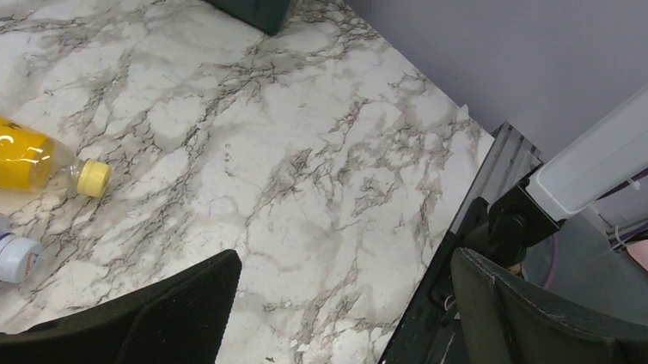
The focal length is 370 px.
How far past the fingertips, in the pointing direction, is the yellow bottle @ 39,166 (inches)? approx. 5.2 inches
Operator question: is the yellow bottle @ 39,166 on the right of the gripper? no
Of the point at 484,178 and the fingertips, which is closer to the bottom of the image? the fingertips
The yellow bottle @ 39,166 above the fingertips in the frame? yes
